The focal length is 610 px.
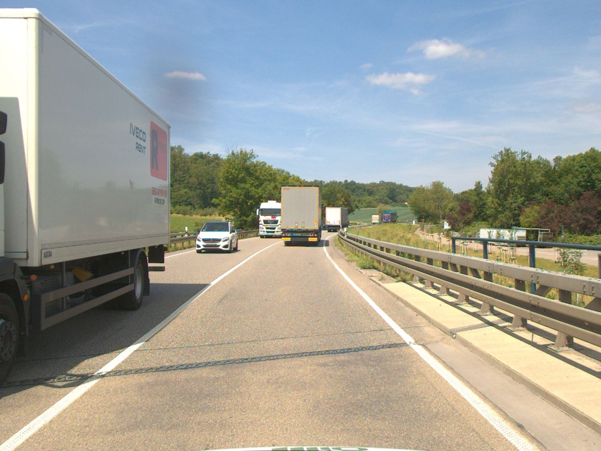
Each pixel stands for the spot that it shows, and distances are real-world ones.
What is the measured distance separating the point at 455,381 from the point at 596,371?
134 cm

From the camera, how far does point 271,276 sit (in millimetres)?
17783

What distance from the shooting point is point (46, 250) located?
23.2 ft

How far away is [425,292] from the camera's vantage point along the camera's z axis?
1299cm

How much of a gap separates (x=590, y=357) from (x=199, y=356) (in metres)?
4.31

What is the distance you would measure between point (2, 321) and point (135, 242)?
419 centimetres

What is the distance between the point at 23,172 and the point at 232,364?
308 centimetres

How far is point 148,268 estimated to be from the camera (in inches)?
443

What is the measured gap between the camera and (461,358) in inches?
286

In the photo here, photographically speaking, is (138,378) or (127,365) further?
(127,365)

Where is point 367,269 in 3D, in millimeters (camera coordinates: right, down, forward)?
(2241, 1418, 20466)

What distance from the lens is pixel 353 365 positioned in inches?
264

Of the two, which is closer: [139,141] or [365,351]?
[365,351]

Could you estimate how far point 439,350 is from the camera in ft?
25.4

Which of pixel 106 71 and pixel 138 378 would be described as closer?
pixel 138 378

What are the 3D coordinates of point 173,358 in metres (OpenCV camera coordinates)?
(-1.47, 1.47, 7.00)

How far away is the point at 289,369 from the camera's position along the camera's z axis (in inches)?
263

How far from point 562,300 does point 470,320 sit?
91.9 inches

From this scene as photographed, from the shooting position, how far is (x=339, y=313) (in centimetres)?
1079

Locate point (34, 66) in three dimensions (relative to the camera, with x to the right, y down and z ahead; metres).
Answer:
(-3.14, -1.78, 7.08)

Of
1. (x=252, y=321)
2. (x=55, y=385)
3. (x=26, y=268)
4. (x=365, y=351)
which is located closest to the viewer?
(x=55, y=385)

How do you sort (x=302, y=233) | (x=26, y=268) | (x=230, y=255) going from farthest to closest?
1. (x=302, y=233)
2. (x=230, y=255)
3. (x=26, y=268)

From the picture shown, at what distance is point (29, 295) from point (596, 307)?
597cm
